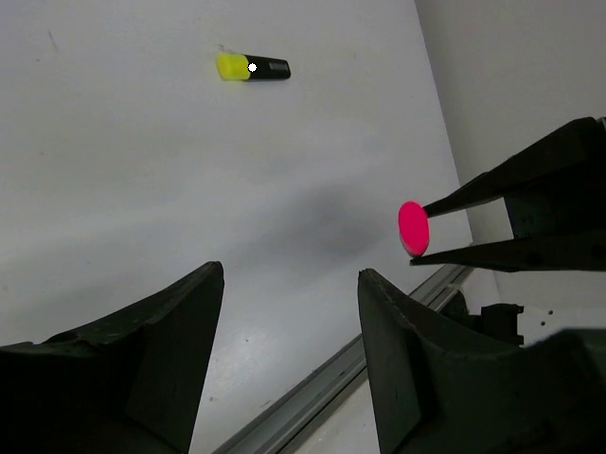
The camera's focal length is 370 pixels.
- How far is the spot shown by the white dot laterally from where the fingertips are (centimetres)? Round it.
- About 5 cm to the left.
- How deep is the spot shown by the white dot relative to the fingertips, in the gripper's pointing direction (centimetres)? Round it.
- About 33 cm, forward only.
